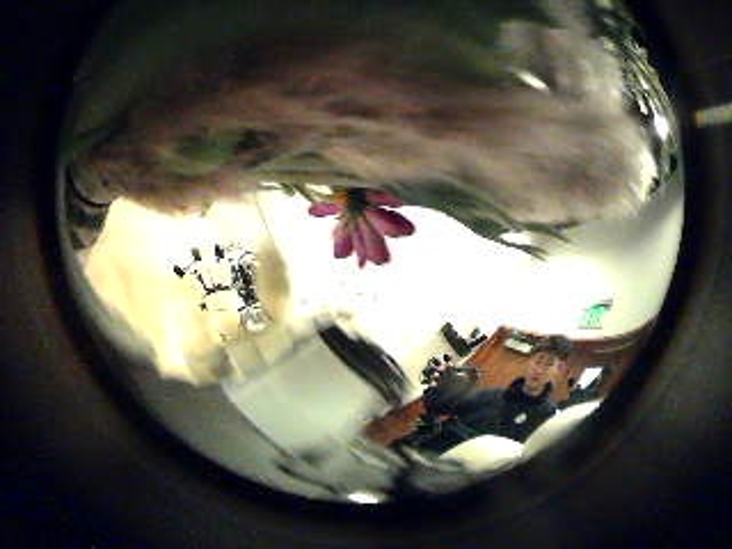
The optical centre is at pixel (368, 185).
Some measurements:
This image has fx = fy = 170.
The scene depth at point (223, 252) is 24.7 centimeters.
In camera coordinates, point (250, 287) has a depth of 25.0 centimeters.
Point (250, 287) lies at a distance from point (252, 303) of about 3.1 centimeters.
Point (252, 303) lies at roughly 23.7 centimeters from the camera.
